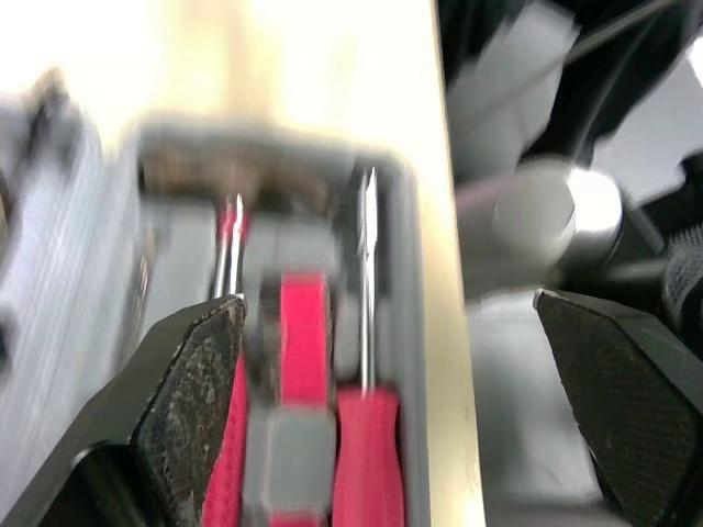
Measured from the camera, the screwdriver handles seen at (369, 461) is 13.6 centimetres away.
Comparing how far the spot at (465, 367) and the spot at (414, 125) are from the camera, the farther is the spot at (414, 125).
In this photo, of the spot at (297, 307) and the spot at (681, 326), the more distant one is the spot at (681, 326).
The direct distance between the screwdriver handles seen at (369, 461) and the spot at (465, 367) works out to 6.0 centimetres.
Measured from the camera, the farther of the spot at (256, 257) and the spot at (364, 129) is the spot at (364, 129).
